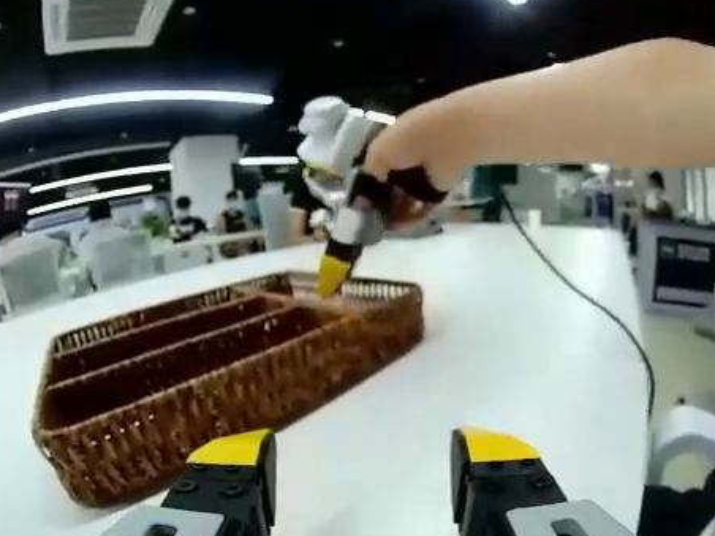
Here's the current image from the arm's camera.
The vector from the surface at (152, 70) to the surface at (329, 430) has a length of 3.36 metres.
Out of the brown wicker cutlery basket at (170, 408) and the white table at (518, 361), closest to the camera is the brown wicker cutlery basket.
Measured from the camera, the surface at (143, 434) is 0.13 metres away.
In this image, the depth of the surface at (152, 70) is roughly 2.24 metres.
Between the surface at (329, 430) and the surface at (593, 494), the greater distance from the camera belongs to the surface at (329, 430).
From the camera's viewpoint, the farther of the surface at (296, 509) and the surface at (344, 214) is the surface at (344, 214).
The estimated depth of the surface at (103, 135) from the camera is 3.11 metres.
